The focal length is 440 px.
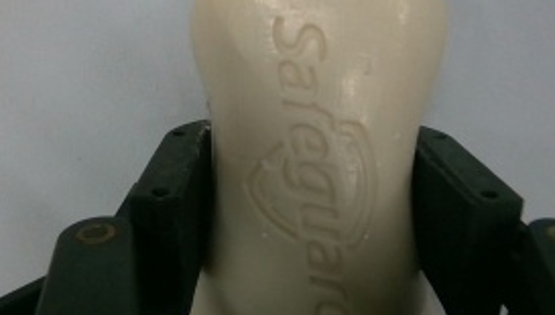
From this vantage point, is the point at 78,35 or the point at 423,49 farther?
the point at 78,35

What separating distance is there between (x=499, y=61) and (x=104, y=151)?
10.1 centimetres

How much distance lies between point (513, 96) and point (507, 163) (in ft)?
0.055

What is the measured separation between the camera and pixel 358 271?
2.83 inches

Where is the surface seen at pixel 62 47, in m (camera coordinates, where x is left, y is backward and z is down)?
(0.053, -0.106, -0.027)

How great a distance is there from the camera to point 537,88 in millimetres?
110

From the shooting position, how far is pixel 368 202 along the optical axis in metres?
0.071

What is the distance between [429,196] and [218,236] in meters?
0.037

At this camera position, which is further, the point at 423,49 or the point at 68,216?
the point at 68,216

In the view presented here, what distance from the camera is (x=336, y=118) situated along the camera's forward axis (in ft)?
0.223

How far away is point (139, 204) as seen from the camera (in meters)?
0.066

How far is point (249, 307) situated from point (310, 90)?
1.45 inches

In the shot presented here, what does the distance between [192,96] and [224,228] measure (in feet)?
0.145

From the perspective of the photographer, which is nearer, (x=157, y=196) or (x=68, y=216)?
(x=157, y=196)

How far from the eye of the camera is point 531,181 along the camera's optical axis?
0.113m

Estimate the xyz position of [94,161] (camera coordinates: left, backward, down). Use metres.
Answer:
(0.046, -0.109, 0.001)

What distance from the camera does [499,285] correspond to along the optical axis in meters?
0.071

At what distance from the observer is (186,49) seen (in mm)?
107

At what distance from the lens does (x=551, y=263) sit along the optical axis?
6.0 cm

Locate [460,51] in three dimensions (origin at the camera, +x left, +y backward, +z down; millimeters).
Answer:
(-45, -109, -26)
